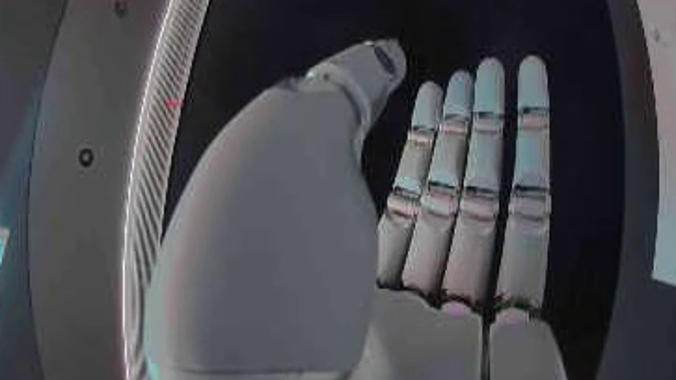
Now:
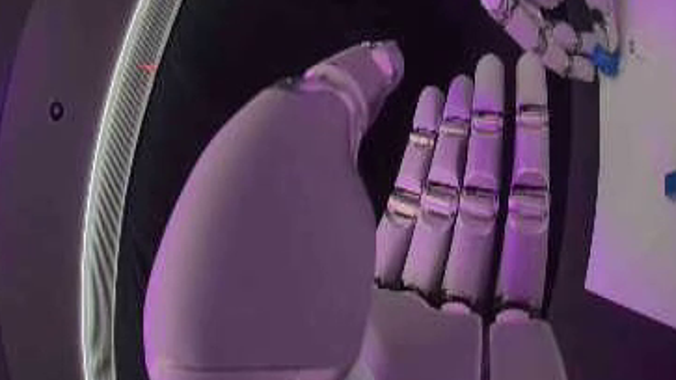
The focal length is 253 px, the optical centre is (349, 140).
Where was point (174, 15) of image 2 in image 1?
[193, 49]
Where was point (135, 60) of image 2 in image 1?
[159, 98]
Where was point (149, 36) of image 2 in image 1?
[171, 73]
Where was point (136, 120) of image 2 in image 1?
[166, 158]
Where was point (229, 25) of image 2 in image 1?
[249, 51]
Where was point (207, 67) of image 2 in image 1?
[231, 96]
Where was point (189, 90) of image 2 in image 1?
[215, 121]
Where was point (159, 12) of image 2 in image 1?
[178, 48]
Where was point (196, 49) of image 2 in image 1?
[218, 79]
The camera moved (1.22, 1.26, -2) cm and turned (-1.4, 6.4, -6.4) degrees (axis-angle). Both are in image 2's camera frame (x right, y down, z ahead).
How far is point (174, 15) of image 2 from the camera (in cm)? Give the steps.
In image 1: (193, 49)
Lens distortion: too large to triangulate
Estimated depth ≈ 113.3 cm
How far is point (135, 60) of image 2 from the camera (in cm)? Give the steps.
In image 1: (159, 98)
Lens distortion: too large to triangulate
Estimated depth ≈ 101.2 cm
